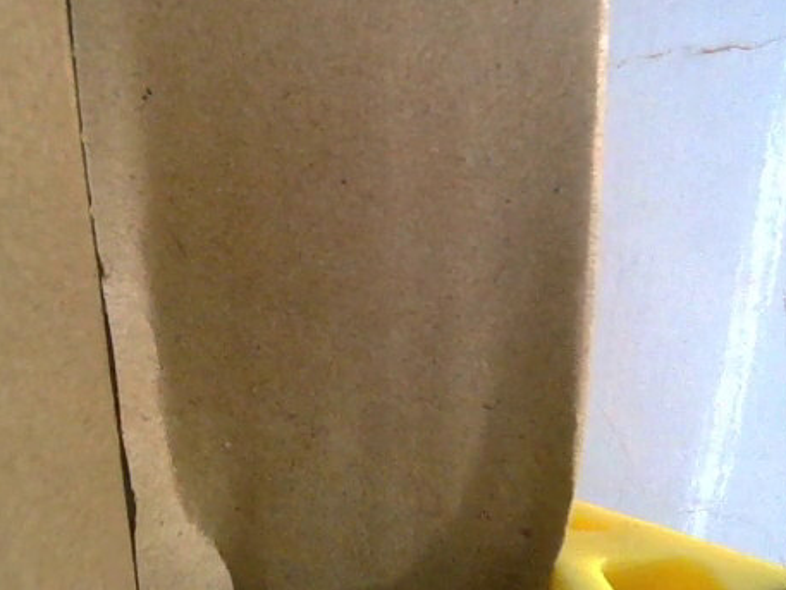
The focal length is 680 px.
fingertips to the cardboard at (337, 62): 6.4 cm
